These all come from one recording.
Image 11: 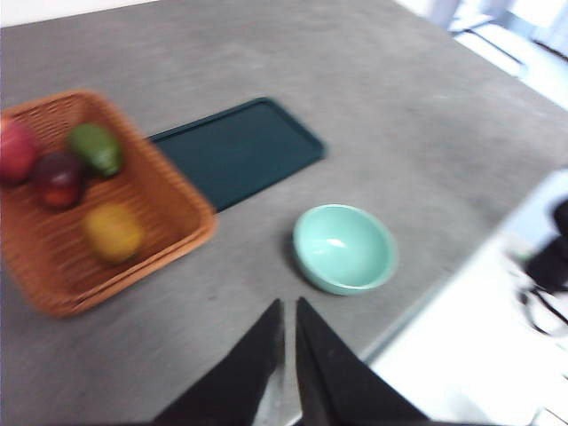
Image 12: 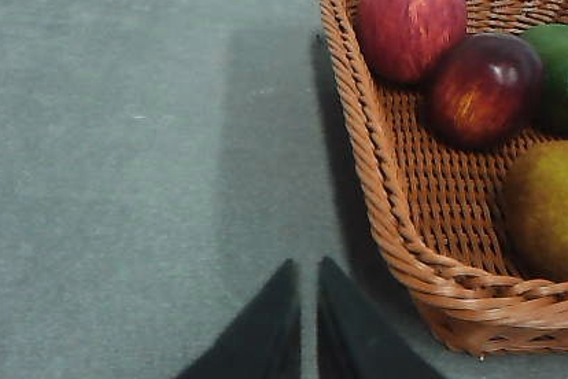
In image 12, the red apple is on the right.
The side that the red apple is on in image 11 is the left.
